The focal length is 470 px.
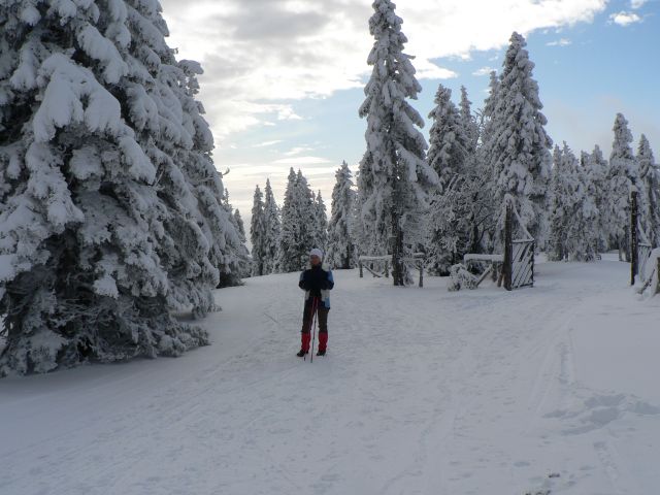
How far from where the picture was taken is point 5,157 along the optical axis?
7852 millimetres

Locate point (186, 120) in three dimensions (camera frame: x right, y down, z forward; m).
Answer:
(-3.94, -3.49, 12.88)

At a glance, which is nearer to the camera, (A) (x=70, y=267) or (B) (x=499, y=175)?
(A) (x=70, y=267)

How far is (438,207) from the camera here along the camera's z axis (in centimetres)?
2805

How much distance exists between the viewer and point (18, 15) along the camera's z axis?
7656mm

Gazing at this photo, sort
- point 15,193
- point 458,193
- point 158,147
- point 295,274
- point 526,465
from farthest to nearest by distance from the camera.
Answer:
point 295,274
point 458,193
point 158,147
point 15,193
point 526,465

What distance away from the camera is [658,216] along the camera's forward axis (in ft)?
156

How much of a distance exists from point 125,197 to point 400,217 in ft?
50.9

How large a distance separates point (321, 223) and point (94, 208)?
56638 mm

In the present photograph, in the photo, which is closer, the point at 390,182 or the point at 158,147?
the point at 158,147

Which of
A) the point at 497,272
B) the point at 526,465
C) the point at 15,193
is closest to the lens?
the point at 526,465

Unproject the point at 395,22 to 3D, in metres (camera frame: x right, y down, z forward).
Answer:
(3.03, -10.43, 21.78)

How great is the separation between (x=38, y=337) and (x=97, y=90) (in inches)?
165

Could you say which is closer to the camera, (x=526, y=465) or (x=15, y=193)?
(x=526, y=465)

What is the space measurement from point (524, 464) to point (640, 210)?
48718mm

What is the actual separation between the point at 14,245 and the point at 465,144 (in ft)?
91.0

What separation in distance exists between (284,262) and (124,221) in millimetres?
44593

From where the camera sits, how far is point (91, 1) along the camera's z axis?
7887 millimetres

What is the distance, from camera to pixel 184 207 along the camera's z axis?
33.6 ft

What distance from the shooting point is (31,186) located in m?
7.39

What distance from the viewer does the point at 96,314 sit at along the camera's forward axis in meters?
8.32

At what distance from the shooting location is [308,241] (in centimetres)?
5288

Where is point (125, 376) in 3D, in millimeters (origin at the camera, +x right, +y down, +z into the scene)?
(-3519, 2225, 8086)
